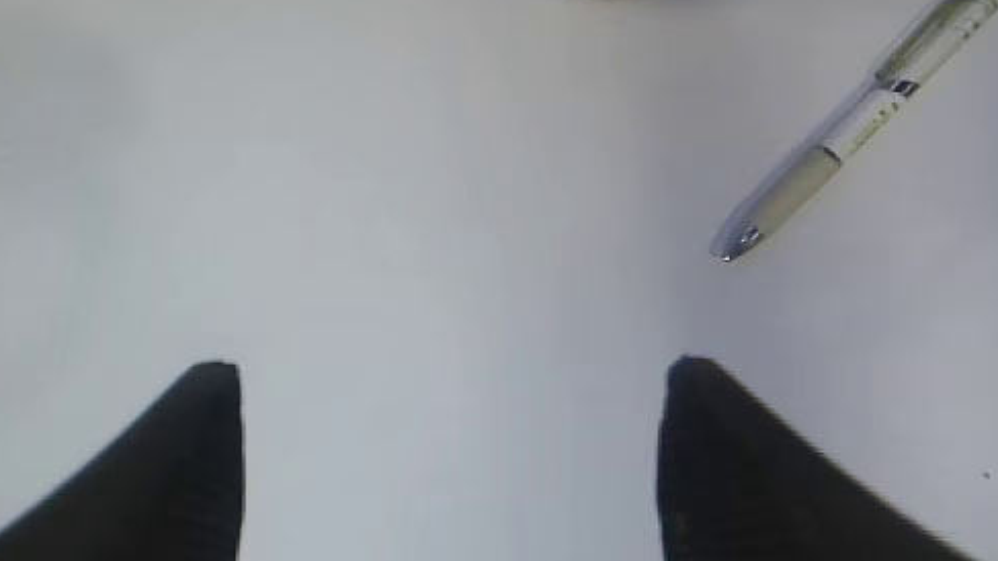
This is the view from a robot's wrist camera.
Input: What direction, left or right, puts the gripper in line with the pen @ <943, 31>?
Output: right
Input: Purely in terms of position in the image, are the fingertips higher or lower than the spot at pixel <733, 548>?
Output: higher
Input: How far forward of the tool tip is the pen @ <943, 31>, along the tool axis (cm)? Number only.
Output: 26.7
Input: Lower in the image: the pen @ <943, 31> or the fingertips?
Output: the fingertips
